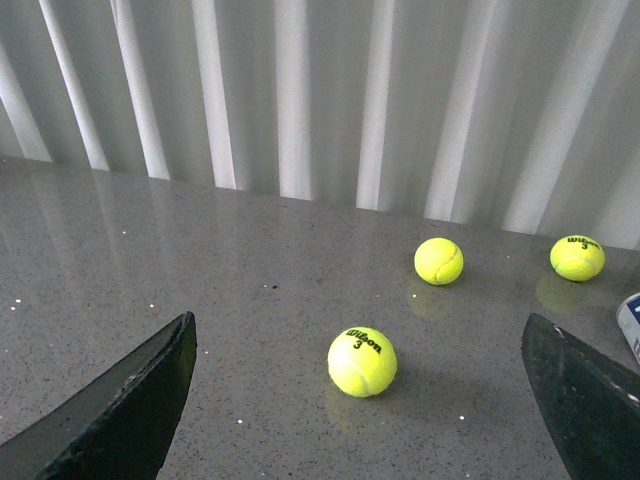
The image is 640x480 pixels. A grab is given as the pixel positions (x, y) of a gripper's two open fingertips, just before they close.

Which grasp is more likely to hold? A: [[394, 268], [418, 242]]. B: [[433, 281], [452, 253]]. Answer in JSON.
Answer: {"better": "B", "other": "misses"}

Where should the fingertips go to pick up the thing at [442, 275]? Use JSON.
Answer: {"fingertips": [[410, 253], [466, 274]]}

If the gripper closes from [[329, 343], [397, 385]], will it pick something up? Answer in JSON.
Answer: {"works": true}

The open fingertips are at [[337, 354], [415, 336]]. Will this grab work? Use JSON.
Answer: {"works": false, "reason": "finger_hits_object"}

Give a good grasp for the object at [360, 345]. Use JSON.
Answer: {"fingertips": [[318, 356], [406, 372]]}

